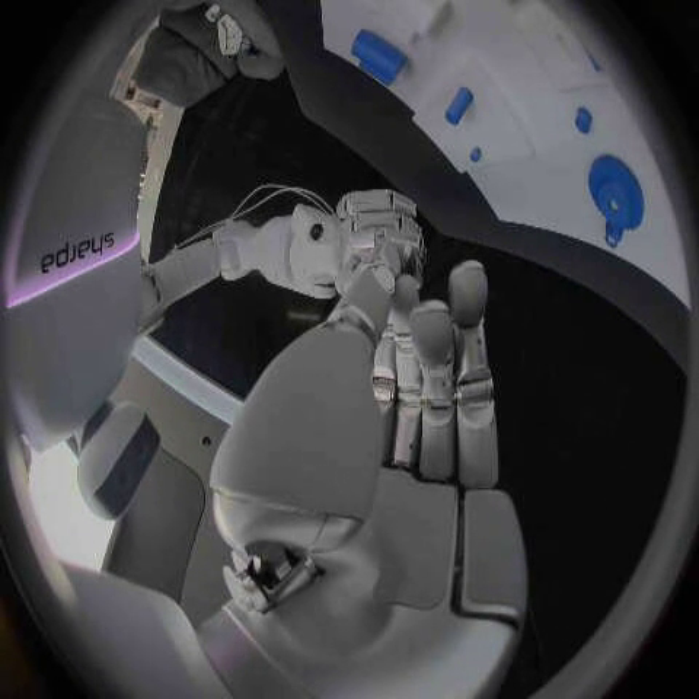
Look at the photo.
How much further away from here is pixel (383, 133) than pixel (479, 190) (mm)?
64
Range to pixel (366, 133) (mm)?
361
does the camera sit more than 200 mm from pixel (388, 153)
yes
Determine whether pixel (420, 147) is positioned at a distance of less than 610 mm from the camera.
yes
